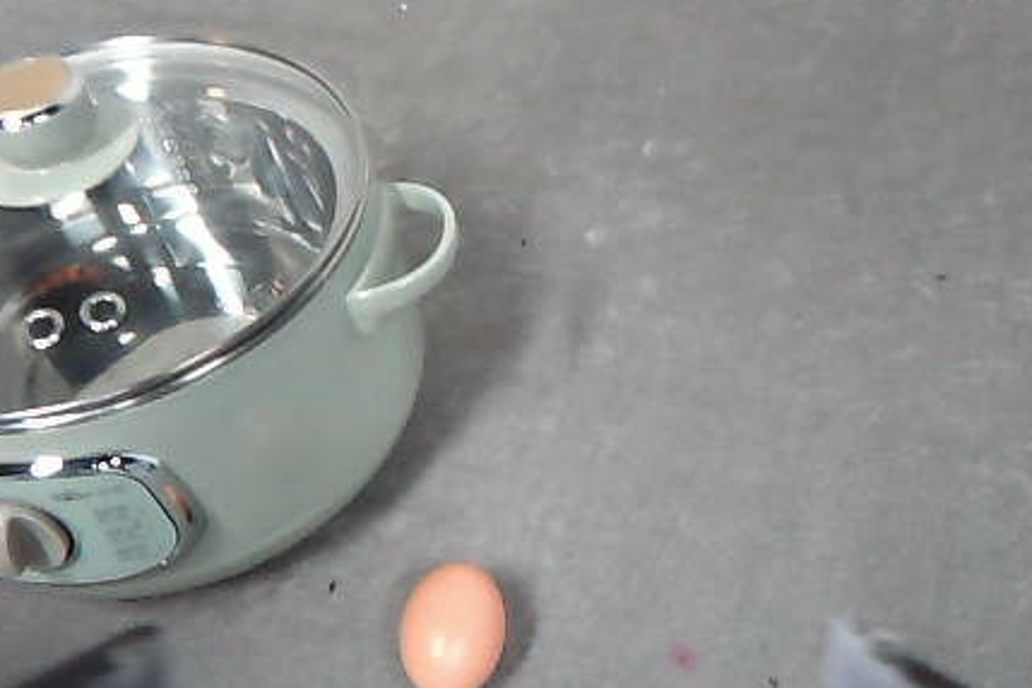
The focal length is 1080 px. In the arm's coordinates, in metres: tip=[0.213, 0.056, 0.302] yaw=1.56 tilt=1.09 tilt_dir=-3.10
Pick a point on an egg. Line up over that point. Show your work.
Egg: at (458, 614)
Going straight down, the gripper lands: below the picture
Error right in the picture ~ -0.045 m
Error up in the picture ~ 0.162 m
Picture right, in the arm's axes = (cos(yaw), sin(yaw)) = (cos(1.56), sin(1.56)) = (0.011, 1.000)
Picture up, in the arm's axes = (-sin(yaw), cos(yaw)) = (-1.000, 0.011)
Move = error right * picture right + error up * picture up = -0.045 * (0.011, 1.000) + 0.162 * (-1.000, 0.011) = (-0.162, -0.043) m
Target = tip + move = (0.213, 0.056) + (-0.162, -0.043) = (0.051, 0.013) m
Distance to move = sqrt((-0.162)**2 + (-0.043)**2) = 0.168 m
Lined up to begin with (within 0.02 m)? 0.168 >= 0.02, so no
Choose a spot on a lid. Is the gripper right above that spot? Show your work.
Lid: at (87, 229)
Going straight down, the gripper lands: below the picture
Error right in the picture ~ -0.221 m
Error up in the picture ~ 0.339 m
Picture right, in the arm's axes = (cos(yaw), sin(yaw)) = (cos(1.56), sin(1.56)) = (0.011, 1.000)
Picture up, in the arm's axes = (-sin(yaw), cos(yaw)) = (-1.000, 0.011)
Move = error right * picture right + error up * picture up = -0.221 * (0.011, 1.000) + 0.339 * (-1.000, 0.011) = (-0.341, -0.217) m
Target = tip + move = (0.213, 0.056) + (-0.341, -0.217) = (-0.128, -0.161) m
Distance to move = sqrt((-0.341)**2 + (-0.217)**2) = 0.404 m
Lined up (within 0.02 m)? 0.404 >= 0.02, so no
